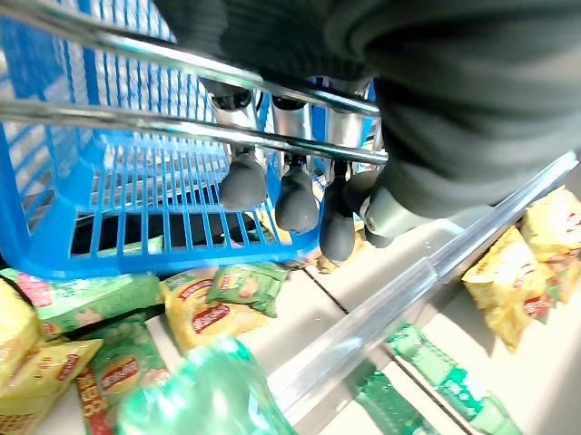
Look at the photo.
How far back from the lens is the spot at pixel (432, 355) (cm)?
Around 39.4 cm
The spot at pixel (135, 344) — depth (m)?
Around 0.439 m
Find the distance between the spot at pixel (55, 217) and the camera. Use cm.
Around 23.9 cm
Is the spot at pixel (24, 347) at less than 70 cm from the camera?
Yes
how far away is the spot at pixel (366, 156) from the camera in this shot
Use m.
Around 0.117 m
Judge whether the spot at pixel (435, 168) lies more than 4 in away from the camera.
No
